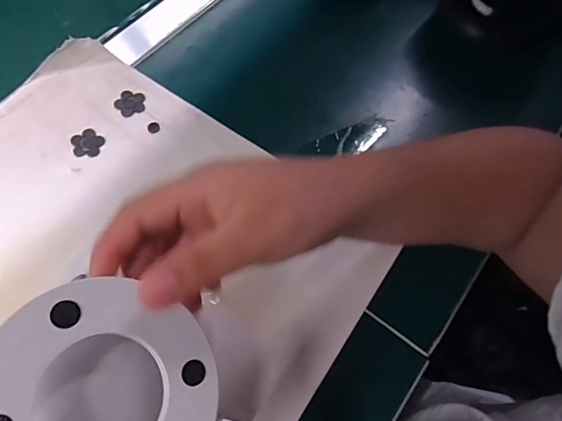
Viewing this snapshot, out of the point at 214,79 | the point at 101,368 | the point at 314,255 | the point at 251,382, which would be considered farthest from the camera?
the point at 214,79

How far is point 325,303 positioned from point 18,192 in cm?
25.4

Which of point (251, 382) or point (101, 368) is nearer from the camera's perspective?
point (101, 368)

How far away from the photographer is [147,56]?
41.8cm

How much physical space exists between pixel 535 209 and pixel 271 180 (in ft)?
0.637

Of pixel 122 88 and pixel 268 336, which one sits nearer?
pixel 268 336

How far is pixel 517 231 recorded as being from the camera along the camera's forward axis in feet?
0.971

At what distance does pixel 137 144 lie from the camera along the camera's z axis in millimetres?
370

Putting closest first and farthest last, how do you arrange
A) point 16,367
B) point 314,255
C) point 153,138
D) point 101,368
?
point 16,367 < point 101,368 < point 314,255 < point 153,138

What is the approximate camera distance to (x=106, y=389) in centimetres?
18.4

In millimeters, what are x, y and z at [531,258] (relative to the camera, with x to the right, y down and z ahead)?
(167, 32, 294)

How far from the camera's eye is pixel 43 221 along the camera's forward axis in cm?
33.7

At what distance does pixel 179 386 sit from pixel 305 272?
156 mm

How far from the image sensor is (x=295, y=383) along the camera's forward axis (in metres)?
0.301

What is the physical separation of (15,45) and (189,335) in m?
0.373

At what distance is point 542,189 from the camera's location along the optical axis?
0.932 feet

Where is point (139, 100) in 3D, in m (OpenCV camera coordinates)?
(-0.125, -0.097, 0.389)

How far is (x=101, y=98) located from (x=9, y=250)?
0.149 meters

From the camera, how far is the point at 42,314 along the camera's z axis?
16.5 centimetres

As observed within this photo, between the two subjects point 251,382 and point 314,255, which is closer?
point 251,382

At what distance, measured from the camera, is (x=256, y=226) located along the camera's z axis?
0.586 feet

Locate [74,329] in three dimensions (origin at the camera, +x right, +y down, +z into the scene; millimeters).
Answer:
(-80, 46, 171)

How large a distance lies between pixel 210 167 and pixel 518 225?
215 millimetres
